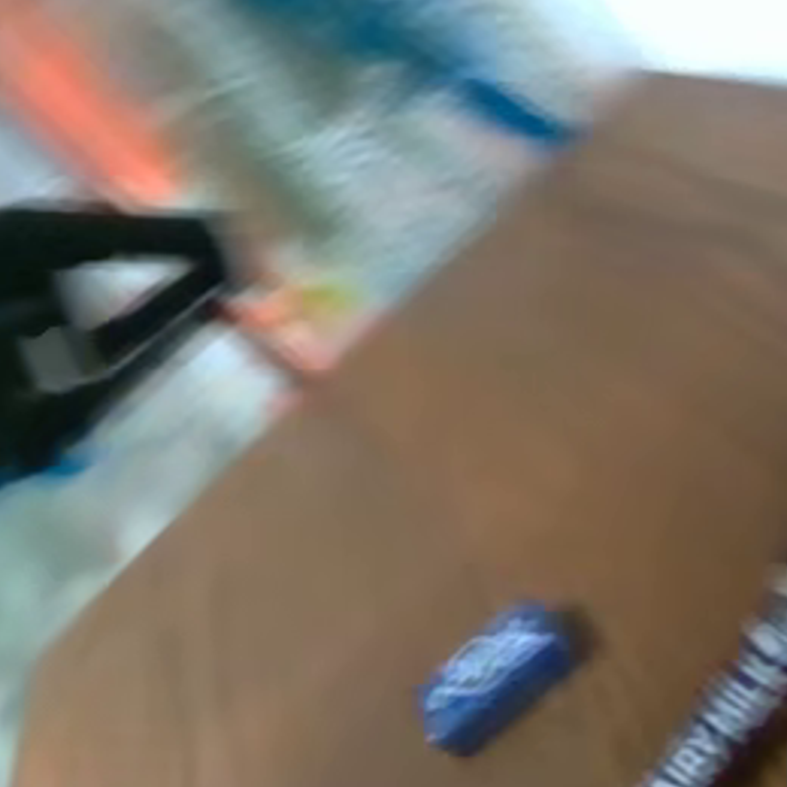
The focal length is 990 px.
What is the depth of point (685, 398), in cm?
51.8
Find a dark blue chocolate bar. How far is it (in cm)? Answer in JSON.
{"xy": [507, 667], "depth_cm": 45.6}
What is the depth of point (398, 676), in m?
0.547
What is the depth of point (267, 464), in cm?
87.8
